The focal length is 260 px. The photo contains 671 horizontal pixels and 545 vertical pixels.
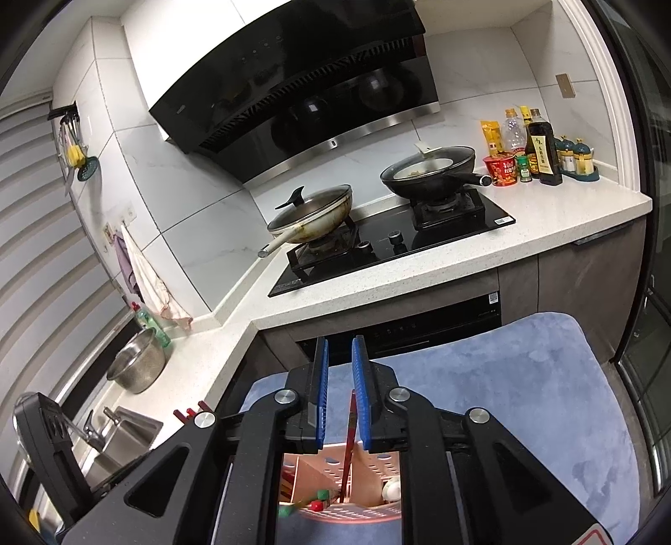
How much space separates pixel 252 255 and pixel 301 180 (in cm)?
39.1

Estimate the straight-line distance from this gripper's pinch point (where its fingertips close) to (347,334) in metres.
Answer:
0.592

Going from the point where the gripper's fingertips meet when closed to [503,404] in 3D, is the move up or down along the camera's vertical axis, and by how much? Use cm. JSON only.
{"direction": "down", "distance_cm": 13.7}

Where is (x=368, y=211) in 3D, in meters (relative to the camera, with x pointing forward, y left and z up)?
(1.076, -0.132, 0.300)

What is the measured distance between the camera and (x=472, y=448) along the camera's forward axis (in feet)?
0.176

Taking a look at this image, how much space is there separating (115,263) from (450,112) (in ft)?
4.817

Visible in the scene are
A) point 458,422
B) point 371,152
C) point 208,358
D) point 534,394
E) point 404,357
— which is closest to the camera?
point 458,422

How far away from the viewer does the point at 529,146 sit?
2.137ft

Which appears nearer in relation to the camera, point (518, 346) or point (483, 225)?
point (518, 346)

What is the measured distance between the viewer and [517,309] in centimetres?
57.6

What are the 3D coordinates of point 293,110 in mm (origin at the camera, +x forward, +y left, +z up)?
(768, 154, 610)

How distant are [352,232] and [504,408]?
2.489ft

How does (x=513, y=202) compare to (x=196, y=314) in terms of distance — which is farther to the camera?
(x=196, y=314)

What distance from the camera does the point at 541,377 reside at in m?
0.278

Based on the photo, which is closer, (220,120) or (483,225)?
(483,225)

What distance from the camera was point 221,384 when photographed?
552 mm

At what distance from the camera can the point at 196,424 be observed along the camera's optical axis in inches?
2.38

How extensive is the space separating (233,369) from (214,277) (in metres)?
0.355

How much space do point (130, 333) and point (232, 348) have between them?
0.652 meters

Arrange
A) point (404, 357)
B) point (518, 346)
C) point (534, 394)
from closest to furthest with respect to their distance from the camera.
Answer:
point (534, 394) < point (518, 346) < point (404, 357)

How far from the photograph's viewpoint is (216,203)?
902mm

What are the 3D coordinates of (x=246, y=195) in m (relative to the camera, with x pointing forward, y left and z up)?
(1.104, 0.419, 0.397)

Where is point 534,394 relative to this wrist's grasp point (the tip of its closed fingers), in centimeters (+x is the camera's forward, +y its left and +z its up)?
(13.6, -28.0, -12.4)

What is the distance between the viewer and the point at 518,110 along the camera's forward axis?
668 millimetres

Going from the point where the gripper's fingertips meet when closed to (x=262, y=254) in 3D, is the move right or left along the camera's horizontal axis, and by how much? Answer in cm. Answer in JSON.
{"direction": "left", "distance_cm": 17.8}

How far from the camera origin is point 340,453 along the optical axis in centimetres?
22.2

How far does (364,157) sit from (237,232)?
601 millimetres
